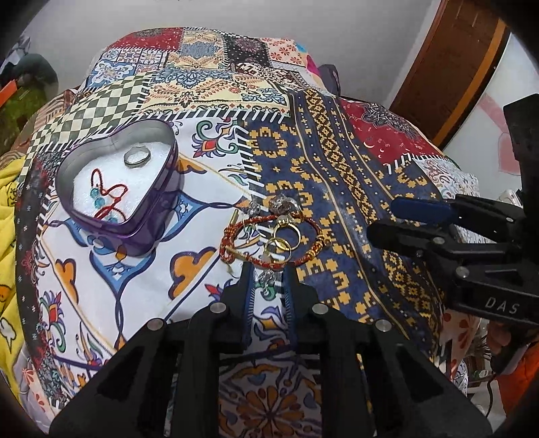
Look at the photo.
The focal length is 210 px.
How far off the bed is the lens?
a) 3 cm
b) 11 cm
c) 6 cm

b) 11 cm

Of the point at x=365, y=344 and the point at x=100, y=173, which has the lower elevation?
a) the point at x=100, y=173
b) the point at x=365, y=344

a) the point at x=100, y=173

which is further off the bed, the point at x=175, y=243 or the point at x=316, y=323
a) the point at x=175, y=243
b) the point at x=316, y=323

b) the point at x=316, y=323

